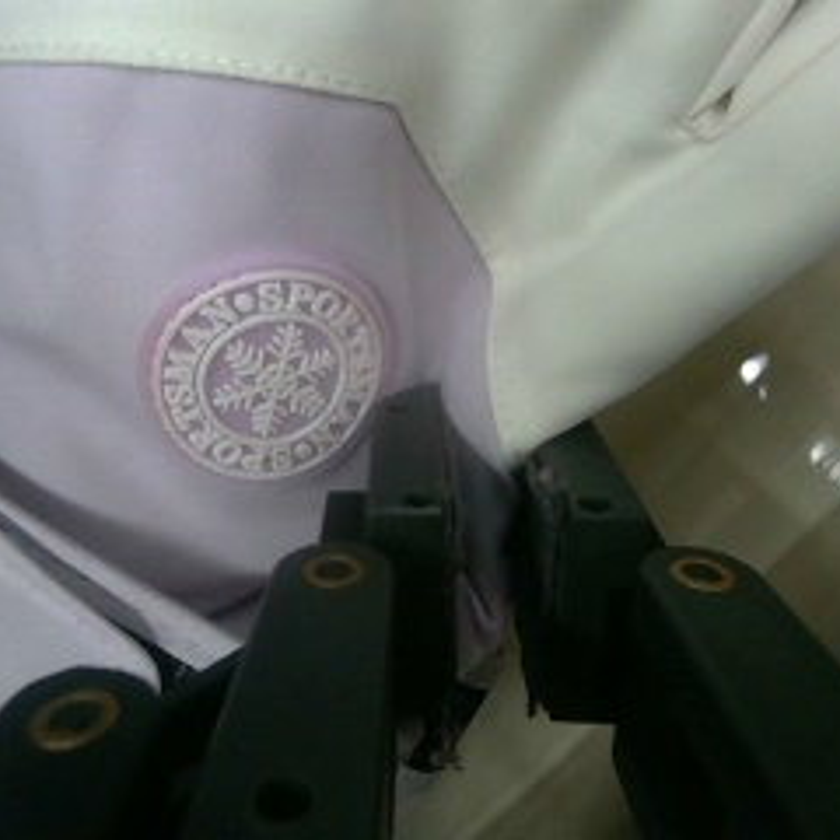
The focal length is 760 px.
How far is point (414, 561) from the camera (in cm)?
7.6
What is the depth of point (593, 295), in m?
0.085
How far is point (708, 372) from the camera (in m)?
0.154
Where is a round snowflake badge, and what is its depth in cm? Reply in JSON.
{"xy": [264, 376], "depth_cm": 8.5}
